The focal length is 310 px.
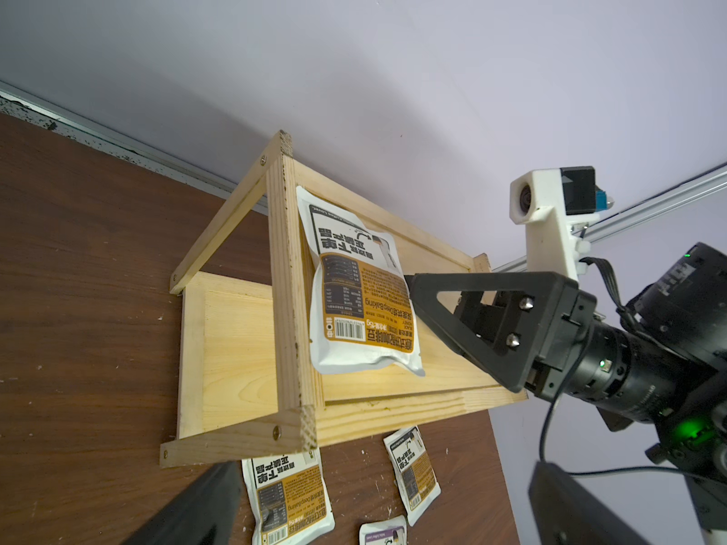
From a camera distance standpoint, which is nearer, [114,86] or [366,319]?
[366,319]

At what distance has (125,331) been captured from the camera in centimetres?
30.2

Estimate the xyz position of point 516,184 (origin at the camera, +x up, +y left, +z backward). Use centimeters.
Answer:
(6.0, -11.4, -22.5)

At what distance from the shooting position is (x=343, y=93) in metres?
0.367

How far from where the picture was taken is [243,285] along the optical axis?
37.4 cm

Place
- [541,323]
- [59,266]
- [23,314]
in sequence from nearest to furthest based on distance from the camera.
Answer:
[541,323] < [23,314] < [59,266]

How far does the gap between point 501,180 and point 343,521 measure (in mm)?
533

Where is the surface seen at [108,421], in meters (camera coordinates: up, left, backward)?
(-0.121, 0.220, -0.268)

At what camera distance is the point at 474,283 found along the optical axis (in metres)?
0.172

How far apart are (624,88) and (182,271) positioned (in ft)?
1.844

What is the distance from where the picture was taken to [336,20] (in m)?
0.308

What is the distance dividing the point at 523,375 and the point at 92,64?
1.511 feet

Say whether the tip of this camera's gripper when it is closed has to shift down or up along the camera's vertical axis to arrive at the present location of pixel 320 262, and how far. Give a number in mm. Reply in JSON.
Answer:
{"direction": "up", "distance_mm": 62}

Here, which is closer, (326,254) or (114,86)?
(326,254)

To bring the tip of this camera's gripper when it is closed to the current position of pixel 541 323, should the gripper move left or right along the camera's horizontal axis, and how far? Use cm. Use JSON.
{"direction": "right", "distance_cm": 8.9}

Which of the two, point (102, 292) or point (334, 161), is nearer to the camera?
point (102, 292)

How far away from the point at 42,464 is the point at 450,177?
546 millimetres

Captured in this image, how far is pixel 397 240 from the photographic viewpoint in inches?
11.58

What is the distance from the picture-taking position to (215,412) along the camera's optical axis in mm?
306

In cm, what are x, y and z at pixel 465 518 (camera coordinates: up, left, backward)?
(-42.1, -18.6, -52.1)

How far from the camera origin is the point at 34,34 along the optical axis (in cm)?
30.6

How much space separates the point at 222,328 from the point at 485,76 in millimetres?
399

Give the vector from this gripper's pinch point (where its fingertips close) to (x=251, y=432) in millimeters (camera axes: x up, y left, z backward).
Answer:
(-27, 67, -77)

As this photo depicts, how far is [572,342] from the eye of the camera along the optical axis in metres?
0.161

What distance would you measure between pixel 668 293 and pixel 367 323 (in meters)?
0.187

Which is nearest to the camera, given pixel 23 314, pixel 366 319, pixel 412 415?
pixel 366 319

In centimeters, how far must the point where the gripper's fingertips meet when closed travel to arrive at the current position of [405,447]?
43.9
